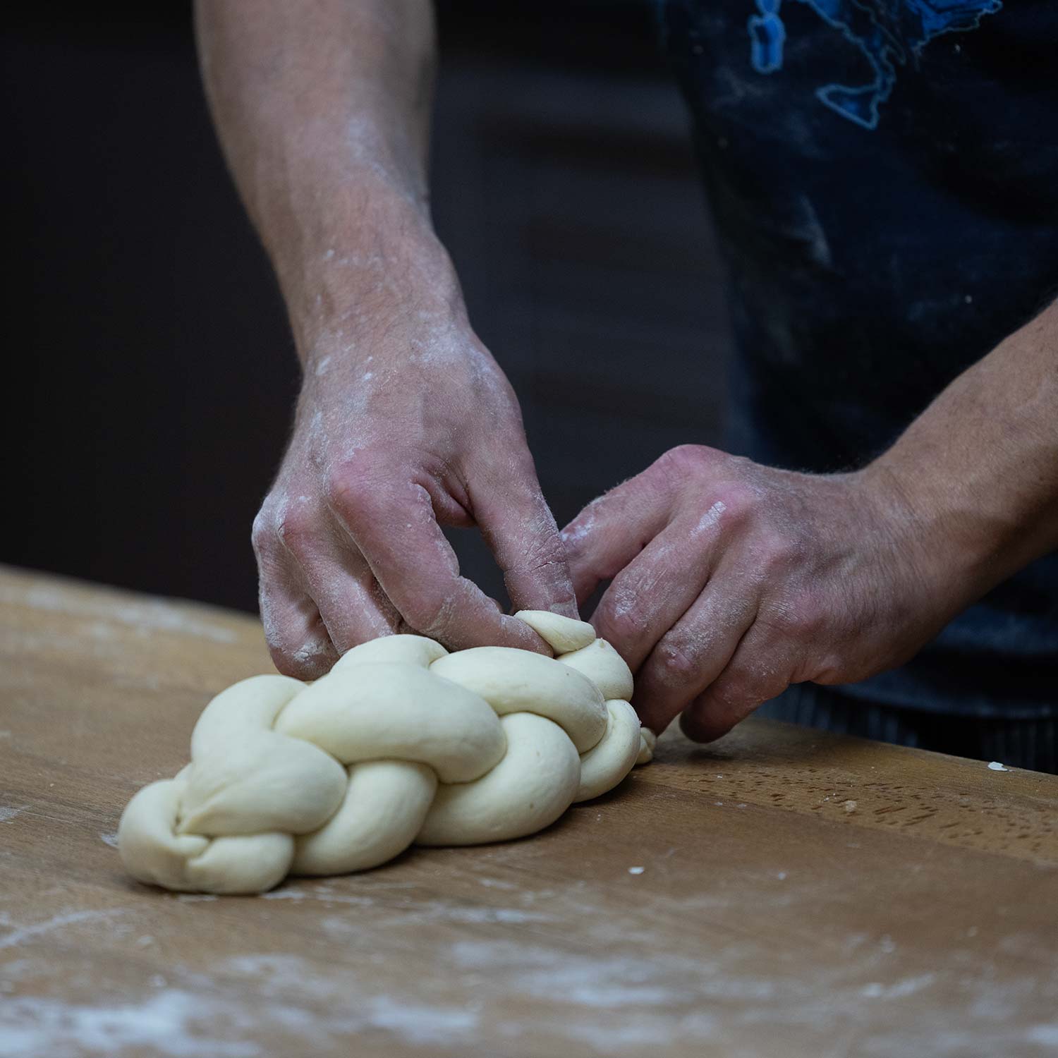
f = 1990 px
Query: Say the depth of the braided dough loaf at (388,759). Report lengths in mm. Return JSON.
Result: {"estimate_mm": 747}
